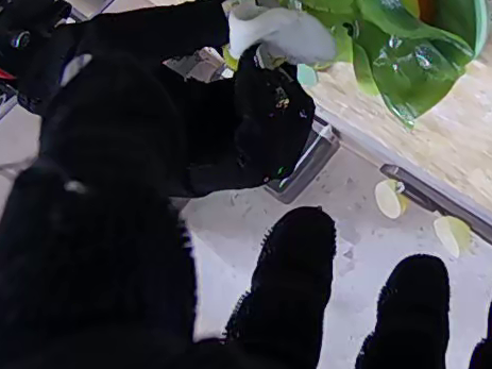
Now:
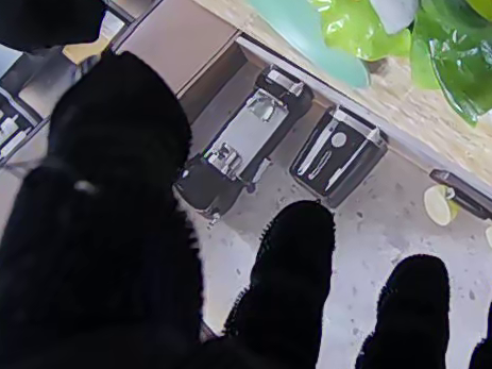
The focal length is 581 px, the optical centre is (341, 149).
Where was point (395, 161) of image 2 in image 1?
[347, 156]
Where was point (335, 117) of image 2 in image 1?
hidden
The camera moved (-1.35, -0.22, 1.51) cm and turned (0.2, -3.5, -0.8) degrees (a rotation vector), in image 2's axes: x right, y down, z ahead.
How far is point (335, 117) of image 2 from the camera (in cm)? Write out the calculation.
Match in image 1: hidden, so can't triangulate
Depth ≈ 73.4 cm
